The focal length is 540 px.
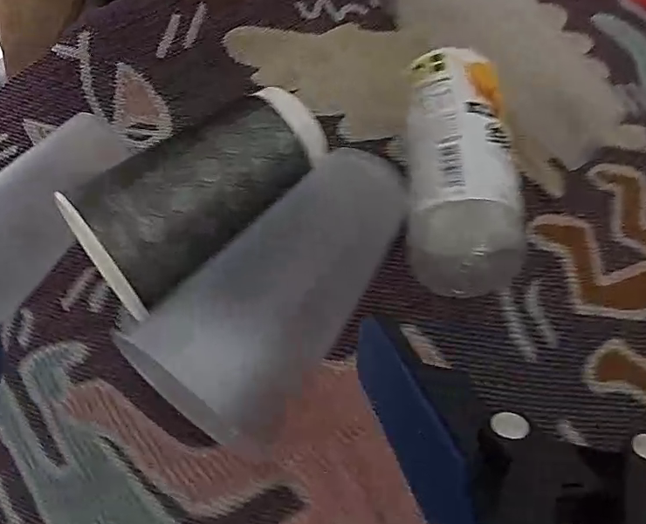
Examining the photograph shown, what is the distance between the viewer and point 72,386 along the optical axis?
271 mm

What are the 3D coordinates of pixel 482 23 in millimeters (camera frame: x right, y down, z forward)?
(108, -142, 306)

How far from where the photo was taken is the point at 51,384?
0.27 metres

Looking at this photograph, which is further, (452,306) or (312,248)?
(452,306)

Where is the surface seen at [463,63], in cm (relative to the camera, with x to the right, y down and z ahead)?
(8.5, -10.7, 28.3)

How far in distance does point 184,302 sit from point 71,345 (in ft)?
0.37

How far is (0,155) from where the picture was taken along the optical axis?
0.32 metres

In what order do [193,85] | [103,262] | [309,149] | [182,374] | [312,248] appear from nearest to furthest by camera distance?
1. [182,374]
2. [103,262]
3. [312,248]
4. [309,149]
5. [193,85]

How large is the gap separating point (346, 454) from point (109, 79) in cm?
29.1

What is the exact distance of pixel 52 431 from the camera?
259mm

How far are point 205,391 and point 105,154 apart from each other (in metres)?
0.17

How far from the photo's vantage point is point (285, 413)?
259 millimetres

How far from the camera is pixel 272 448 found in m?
0.26

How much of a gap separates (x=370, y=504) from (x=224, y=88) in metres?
0.29

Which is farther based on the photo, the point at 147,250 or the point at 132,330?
the point at 147,250

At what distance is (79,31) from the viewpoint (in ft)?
1.06

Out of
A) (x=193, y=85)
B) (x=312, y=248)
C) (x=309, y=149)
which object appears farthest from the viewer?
(x=193, y=85)

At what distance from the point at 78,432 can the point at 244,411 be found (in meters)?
0.12

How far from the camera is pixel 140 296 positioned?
230 mm

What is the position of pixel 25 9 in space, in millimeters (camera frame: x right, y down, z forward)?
(-246, -214, 367)

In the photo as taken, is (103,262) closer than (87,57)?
Yes

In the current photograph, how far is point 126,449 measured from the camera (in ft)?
0.83

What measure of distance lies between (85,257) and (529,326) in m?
0.26
